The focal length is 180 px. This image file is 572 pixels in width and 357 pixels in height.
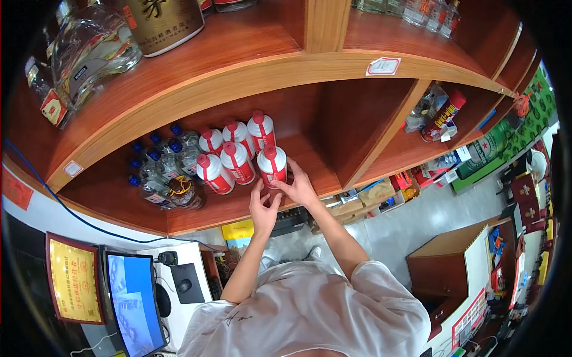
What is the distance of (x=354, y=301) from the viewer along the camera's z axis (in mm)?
253

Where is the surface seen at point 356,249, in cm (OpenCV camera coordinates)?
(17.9, 18.0, 40.4)

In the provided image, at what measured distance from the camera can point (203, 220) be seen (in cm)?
55.3

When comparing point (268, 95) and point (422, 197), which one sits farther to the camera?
point (422, 197)

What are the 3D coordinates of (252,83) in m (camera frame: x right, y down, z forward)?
(-0.025, -0.074, 0.131)

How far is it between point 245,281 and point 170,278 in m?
0.58

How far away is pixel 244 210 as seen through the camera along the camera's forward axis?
584 millimetres

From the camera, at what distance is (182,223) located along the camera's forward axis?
0.54m

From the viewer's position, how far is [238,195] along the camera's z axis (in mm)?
587

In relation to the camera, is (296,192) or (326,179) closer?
(296,192)

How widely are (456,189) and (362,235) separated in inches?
58.16

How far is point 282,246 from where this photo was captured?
1541mm

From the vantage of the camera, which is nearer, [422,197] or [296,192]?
[296,192]

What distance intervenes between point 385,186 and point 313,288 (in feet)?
2.38

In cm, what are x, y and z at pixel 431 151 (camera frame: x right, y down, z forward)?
(65.6, -11.3, 62.4)

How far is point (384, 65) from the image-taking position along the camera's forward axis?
0.460 ft

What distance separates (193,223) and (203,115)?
349 millimetres

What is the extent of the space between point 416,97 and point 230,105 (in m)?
0.43

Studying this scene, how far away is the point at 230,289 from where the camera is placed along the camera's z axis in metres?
0.38

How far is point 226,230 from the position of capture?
1.24m

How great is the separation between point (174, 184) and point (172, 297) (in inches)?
26.00
